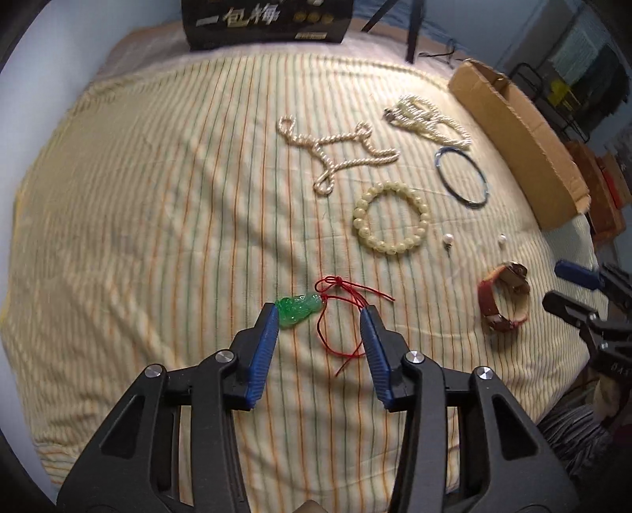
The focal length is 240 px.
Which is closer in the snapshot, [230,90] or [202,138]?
[202,138]

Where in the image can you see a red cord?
(340, 316)

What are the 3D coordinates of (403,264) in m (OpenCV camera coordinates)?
(0.061, 0.011, 0.163)

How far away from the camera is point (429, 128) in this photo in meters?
0.210

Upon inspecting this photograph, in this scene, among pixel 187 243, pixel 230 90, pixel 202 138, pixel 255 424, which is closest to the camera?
pixel 255 424

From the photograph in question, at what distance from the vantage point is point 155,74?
7.54 inches

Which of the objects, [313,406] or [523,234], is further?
[523,234]

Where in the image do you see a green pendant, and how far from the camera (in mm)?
(298,310), 142 mm

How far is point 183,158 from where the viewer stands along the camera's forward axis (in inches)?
6.31

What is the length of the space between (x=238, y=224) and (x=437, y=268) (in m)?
0.145

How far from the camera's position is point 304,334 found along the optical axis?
0.139 meters

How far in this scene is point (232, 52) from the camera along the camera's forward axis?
0.227 m

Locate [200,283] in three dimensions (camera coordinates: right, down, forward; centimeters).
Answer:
(-7.1, 2.1, 13.6)

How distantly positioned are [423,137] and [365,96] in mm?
77

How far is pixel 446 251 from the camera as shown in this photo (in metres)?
0.173

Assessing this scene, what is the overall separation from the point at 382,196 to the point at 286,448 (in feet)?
0.621

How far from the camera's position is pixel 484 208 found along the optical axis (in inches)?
7.72

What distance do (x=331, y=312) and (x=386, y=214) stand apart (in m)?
0.083

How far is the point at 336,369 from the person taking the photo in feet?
0.438
